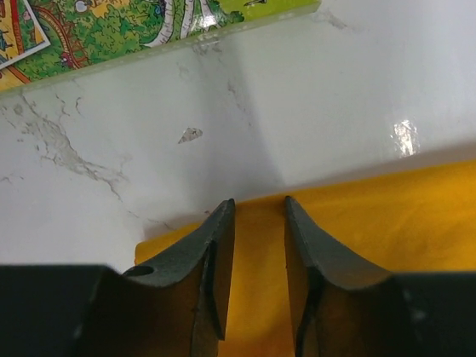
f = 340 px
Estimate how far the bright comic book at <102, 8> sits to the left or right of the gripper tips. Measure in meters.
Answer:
The horizontal offset in the image from the tool tip to the bright comic book at <102, 8> is 0.051 m to the left.
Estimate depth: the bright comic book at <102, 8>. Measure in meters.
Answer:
The estimated depth of the bright comic book at <102, 8> from the camera is 0.110 m.
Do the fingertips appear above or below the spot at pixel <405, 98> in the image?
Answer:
The fingertips appear below the spot at pixel <405, 98> in the image.
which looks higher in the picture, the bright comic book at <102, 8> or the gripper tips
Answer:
In the picture, the bright comic book at <102, 8> appears higher than the gripper tips.
